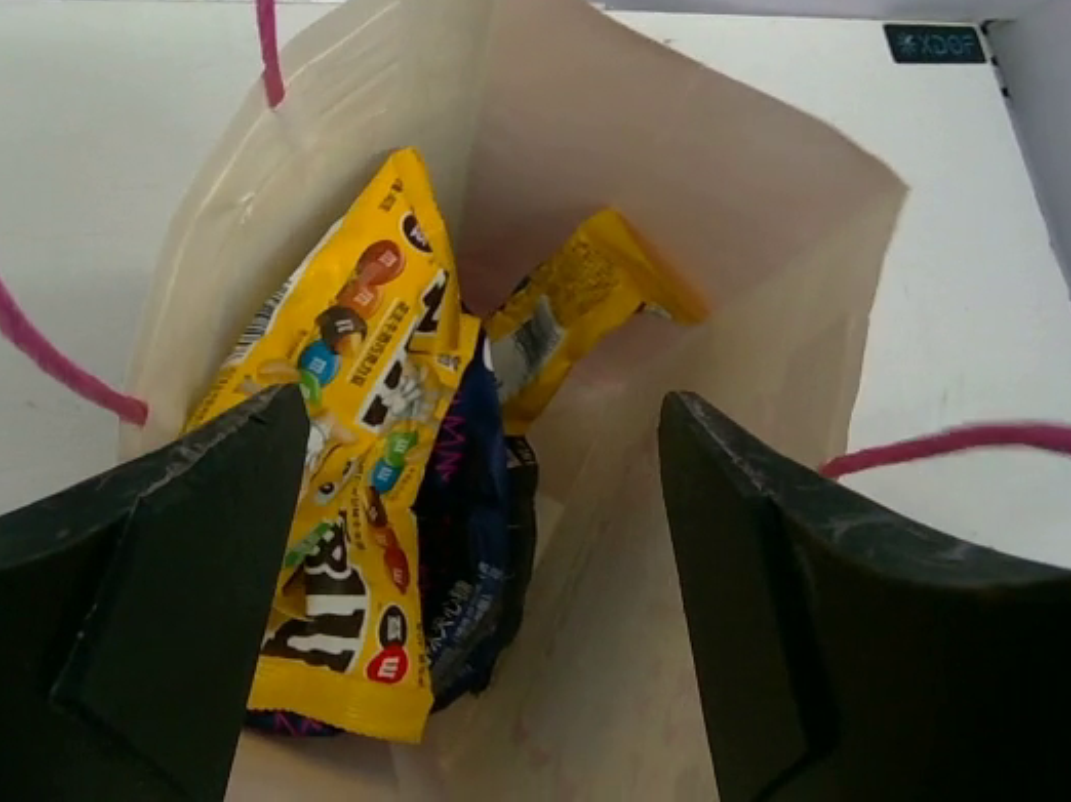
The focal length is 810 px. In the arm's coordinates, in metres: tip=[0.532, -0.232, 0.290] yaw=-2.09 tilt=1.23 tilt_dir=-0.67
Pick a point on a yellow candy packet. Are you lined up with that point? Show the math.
Yellow candy packet: pixel (366, 325)
Going straight down, the gripper lands at: (369, 465)
Error right in the image ~ -0.006 m
Error up in the image ~ 0.035 m
Image right, in the arm's axes = (cos(yaw), sin(yaw)) = (cos(-2.09), sin(-2.09)) = (-0.496, -0.868)
Image up, in the arm's axes = (-sin(yaw), cos(yaw)) = (0.868, -0.496)
Move = error right * image right + error up * image up = -0.006 * (-0.496, -0.868) + 0.035 * (0.868, -0.496) = (0.033, -0.012) m
Target = tip + move = (0.532, -0.232) + (0.033, -0.012) = (0.565, -0.244) m
Length of the move = sqrt(0.033**2 + (-0.012)**2) = 0.035 m
Lined up (within 0.02 m)? 0.035 >= 0.02, so no
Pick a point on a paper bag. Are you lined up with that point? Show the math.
Paper bag: pixel (548, 115)
Going straight down, the gripper lands at: (369, 465)
Error right in the image ~ 0.038 m
Error up in the image ~ 0.097 m
Image right, in the arm's axes = (cos(yaw), sin(yaw)) = (cos(-2.09), sin(-2.09)) = (-0.496, -0.868)
Image up, in the arm's axes = (-sin(yaw), cos(yaw)) = (0.868, -0.496)
Move = error right * image right + error up * image up = 0.038 * (-0.496, -0.868) + 0.097 * (0.868, -0.496) = (0.065, -0.081) m
Target = tip + move = (0.532, -0.232) + (0.065, -0.081) = (0.597, -0.313) m
Length of the move = sqrt(0.065**2 + (-0.081)**2) = 0.104 m
Lined up (within 0.02 m)? 0.104 >= 0.02, so no
